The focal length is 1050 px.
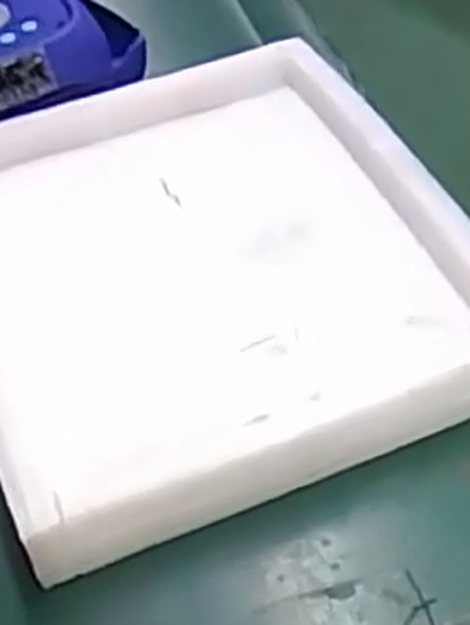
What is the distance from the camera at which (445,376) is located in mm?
519

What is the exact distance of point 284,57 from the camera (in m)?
0.773

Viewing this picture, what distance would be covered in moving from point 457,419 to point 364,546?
8.8cm

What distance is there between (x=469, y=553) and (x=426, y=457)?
65 mm

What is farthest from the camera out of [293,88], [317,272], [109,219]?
[293,88]

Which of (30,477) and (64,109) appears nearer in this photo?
(30,477)

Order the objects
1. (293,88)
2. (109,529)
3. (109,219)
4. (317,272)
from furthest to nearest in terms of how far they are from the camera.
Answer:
(293,88) > (109,219) > (317,272) > (109,529)

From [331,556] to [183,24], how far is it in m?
0.642

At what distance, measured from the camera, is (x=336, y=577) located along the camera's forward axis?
50.0 cm

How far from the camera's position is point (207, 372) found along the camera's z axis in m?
0.567

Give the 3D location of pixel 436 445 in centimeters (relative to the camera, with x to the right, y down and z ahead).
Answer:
(10.7, 7.0, 55.0)

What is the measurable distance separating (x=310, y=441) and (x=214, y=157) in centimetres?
26.7

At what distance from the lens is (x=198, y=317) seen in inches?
24.09

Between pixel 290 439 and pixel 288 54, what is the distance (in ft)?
1.201

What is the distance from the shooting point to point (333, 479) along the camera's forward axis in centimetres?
54.2

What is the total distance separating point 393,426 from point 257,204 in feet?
0.651

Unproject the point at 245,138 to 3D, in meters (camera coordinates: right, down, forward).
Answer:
(0.007, -0.120, 0.724)

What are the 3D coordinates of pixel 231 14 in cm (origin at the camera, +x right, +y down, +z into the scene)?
(-0.3, -27.8, 97.6)

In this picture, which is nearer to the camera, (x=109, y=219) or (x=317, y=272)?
(x=317, y=272)

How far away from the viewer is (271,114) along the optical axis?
2.434ft

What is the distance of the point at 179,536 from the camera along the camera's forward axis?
0.527 metres

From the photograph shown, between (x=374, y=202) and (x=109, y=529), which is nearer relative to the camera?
(x=109, y=529)

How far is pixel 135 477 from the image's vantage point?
50.8 cm
